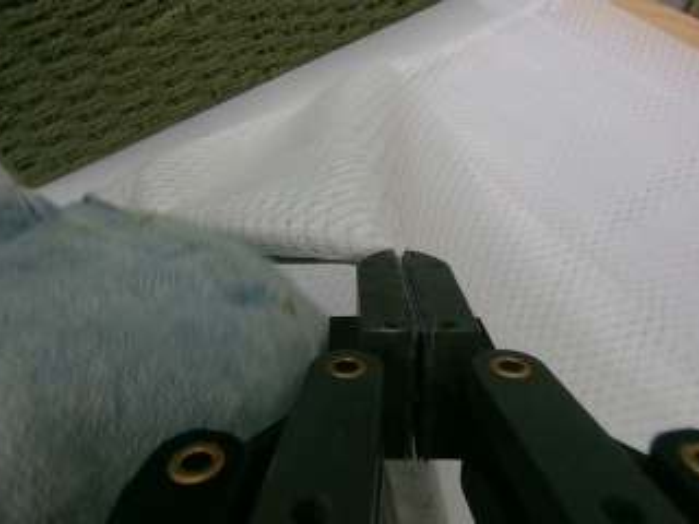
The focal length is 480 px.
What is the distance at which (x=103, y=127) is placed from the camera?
1.025 feet

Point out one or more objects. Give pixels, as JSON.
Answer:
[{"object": "mesh bag", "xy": [603, 164]}, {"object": "jeans", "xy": [60, 328]}]

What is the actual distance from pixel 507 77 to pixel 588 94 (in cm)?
5.6

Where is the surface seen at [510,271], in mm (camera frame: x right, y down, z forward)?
(84, 5, 248)

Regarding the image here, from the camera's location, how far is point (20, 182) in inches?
12.09

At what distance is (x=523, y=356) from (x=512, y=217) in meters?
0.21

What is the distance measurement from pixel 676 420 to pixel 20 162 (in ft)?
1.26

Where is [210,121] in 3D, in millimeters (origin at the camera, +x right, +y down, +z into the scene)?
(-98, -100, 338)

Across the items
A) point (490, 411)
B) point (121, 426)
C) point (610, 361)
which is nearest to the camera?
point (490, 411)

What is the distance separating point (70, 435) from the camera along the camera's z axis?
0.08 metres

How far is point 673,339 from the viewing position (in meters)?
0.22

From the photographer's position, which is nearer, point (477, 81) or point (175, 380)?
point (175, 380)

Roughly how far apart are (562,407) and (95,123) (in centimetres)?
33.1

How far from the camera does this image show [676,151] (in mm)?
281

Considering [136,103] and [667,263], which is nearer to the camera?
[667,263]

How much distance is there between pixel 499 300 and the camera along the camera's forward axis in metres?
0.24

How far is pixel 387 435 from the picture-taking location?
0.263 feet

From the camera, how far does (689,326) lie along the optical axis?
8.71 inches
